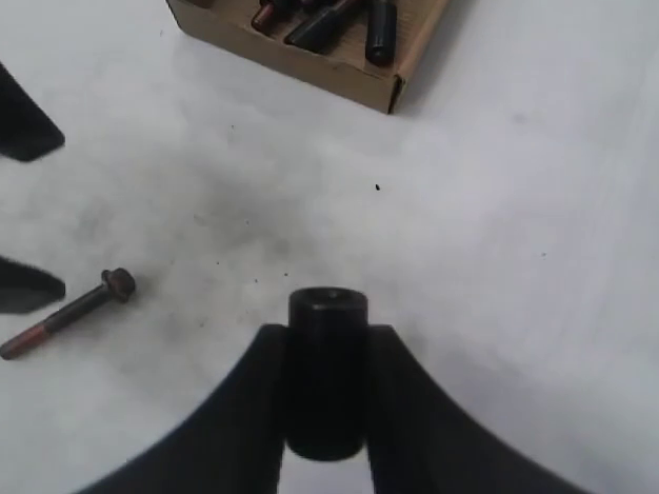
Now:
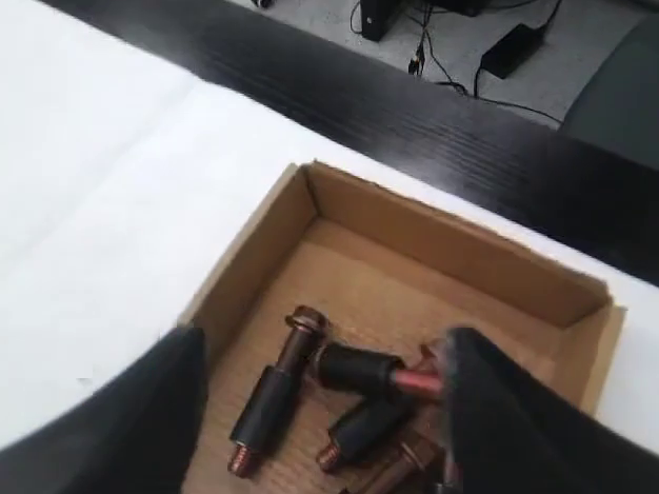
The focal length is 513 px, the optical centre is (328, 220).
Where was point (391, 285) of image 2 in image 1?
out of view
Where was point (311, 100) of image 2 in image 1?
out of view
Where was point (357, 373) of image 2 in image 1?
out of view
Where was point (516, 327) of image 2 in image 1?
out of view
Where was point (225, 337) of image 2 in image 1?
out of view
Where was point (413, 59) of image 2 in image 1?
out of view
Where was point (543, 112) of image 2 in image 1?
out of view
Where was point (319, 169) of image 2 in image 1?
out of view
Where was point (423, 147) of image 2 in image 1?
out of view
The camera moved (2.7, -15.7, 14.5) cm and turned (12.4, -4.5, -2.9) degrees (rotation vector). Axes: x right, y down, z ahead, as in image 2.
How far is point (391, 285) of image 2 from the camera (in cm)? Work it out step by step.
In image 1: out of view, so can't triangulate
Depth by eye ≈ 25.2 cm
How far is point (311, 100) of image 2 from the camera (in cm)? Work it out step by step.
In image 1: out of view, so can't triangulate
Depth by eye ≈ 31.7 cm
